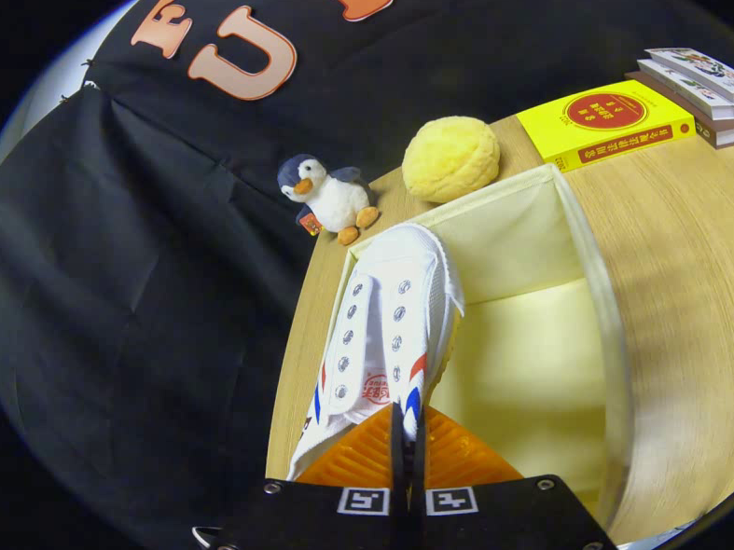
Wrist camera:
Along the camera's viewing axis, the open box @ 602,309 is 4 in out.
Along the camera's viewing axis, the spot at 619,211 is 10 in out.
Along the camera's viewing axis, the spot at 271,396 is 35 in out.
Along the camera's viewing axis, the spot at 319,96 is 26 in out.
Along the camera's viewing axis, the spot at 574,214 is 5 in out.
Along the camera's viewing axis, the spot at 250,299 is 38 in out.
